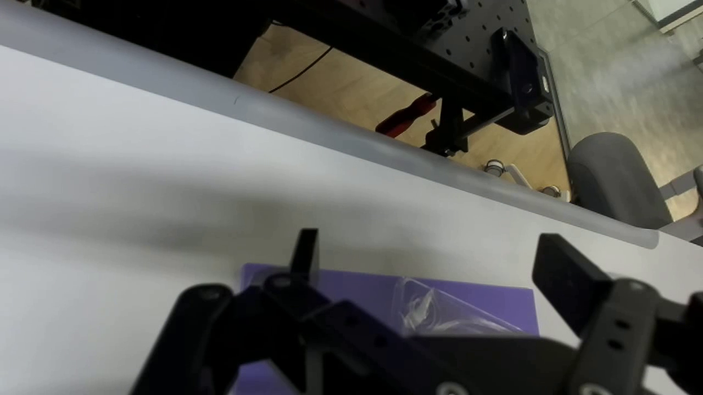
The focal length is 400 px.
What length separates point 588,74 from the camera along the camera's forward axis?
9.621ft

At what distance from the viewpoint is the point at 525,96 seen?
366mm

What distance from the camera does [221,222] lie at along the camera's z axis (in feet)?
0.714

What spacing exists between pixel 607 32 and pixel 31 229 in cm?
433.6

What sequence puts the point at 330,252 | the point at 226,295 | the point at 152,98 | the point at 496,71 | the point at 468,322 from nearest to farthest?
the point at 226,295 < the point at 152,98 < the point at 330,252 < the point at 468,322 < the point at 496,71

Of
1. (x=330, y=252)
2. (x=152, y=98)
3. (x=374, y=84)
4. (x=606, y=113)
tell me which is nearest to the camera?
(x=152, y=98)

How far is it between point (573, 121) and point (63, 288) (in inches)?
111.52

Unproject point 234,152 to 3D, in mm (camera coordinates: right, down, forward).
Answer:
(-69, -27, 235)

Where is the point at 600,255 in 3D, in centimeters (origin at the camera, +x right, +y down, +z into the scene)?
(27.7, 6.4, 45.4)

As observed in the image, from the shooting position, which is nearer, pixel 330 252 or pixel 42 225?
pixel 42 225

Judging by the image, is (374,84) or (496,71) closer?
(496,71)

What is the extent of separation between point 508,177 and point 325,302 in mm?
1719

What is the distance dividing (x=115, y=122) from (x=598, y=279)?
0.719 ft

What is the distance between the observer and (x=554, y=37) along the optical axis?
280.0 centimetres

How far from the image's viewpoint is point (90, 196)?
186 mm

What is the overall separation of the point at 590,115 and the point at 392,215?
115.64 inches

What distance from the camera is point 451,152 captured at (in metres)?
0.424

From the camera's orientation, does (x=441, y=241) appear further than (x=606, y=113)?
No

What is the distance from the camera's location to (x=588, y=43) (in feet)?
10.307

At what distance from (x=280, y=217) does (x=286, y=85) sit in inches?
42.82

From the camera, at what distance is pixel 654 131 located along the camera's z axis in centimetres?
341.3

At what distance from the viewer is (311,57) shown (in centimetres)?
134.8

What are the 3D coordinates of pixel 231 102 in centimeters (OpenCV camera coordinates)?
(-7.4, -5.9, 24.4)
